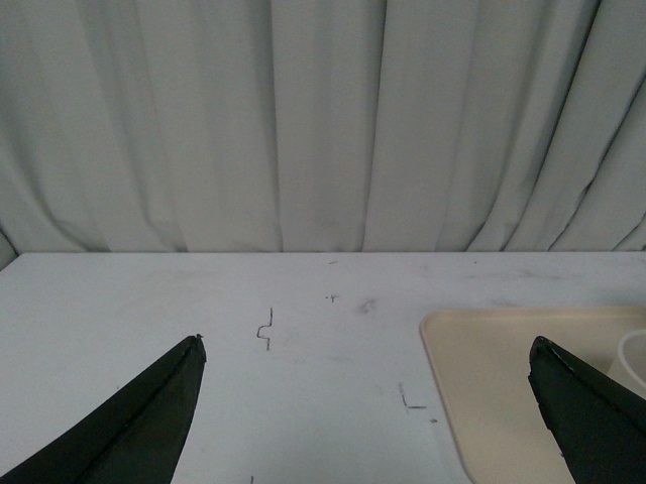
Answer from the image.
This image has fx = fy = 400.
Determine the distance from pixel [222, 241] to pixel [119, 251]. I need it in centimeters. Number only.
16.4
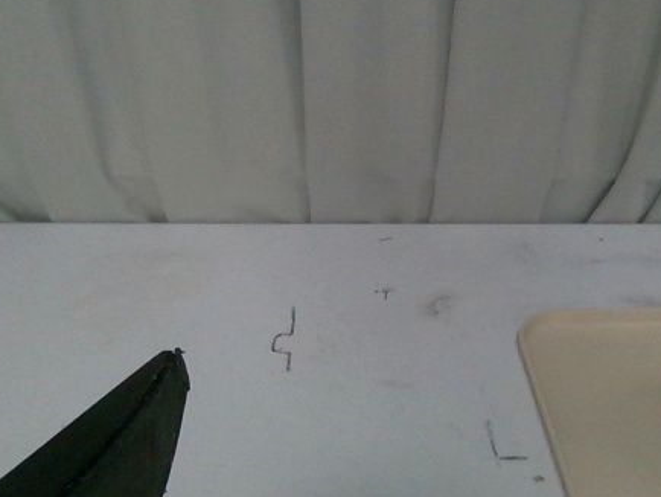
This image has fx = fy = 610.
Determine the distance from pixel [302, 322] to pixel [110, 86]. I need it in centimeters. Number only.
26.1
